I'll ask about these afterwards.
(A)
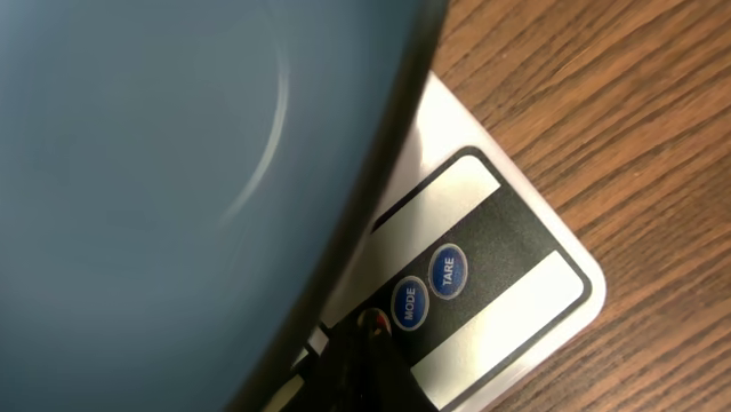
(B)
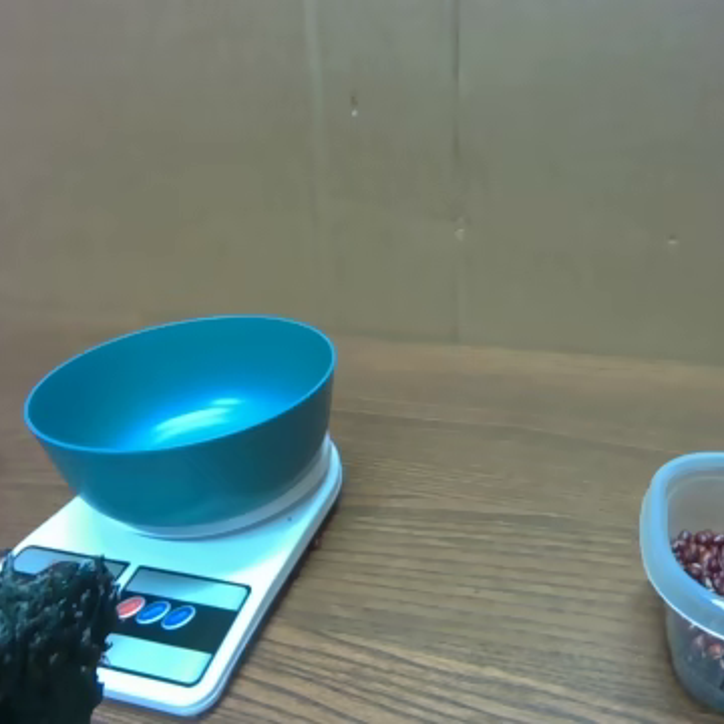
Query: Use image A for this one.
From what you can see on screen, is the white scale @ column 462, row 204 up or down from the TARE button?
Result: up
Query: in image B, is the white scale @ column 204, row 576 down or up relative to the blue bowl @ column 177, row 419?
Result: down
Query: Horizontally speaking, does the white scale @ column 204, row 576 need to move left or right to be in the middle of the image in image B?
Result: right
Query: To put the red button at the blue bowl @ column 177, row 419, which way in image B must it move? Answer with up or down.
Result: up
